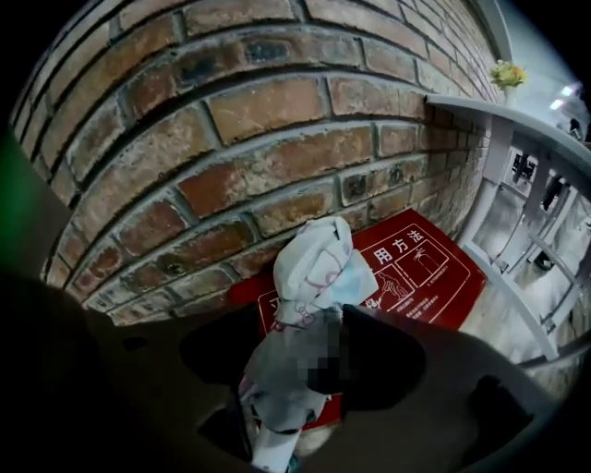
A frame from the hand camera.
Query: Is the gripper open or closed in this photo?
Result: Closed around a white plastic bag
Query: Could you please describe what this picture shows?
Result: A wrist-mounted or hand-held gripper camera with a wide-angle view shows a crumpled white plastic bag in front of a red box with white printing, beside a brick wall, with white furniture and yellow flowers to the right.
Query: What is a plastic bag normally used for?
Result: Carrying or holding items
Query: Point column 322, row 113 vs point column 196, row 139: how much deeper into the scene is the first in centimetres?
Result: 2.2
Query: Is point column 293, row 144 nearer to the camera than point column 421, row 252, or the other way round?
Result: point column 293, row 144
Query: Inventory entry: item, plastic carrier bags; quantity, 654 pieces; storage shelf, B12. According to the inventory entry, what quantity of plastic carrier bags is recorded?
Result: The recorded quantity is 654 pieces.
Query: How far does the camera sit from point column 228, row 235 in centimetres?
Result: 16.2
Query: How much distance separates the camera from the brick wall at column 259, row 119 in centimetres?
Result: 10.4
